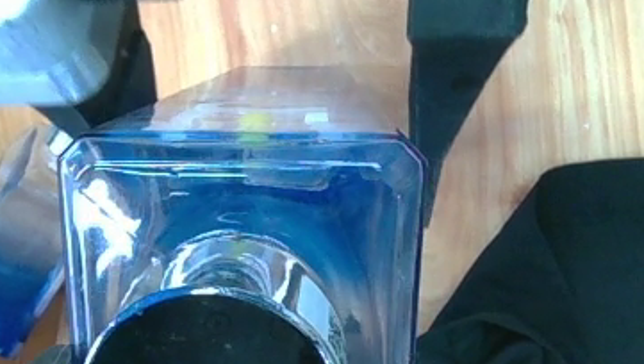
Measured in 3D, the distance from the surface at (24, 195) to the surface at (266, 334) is 35.3 cm.
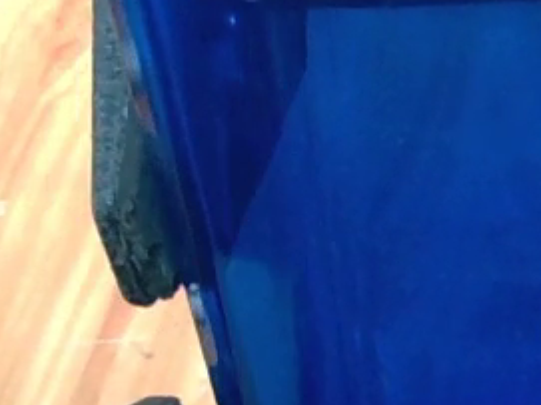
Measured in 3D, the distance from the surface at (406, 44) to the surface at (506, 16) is 0.8 cm.
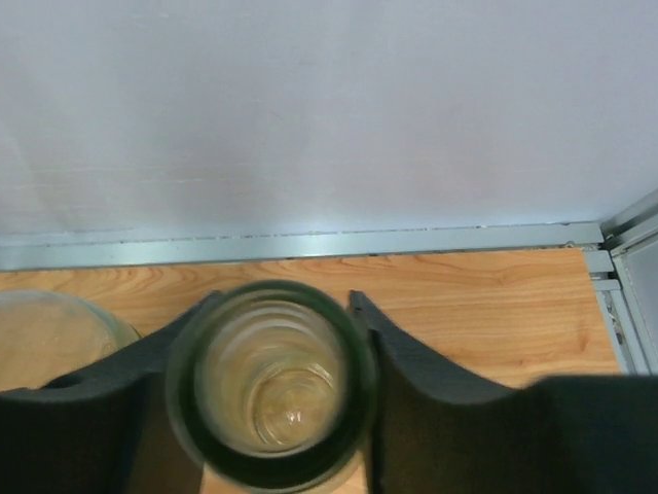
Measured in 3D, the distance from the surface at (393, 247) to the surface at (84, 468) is 36.5 cm.
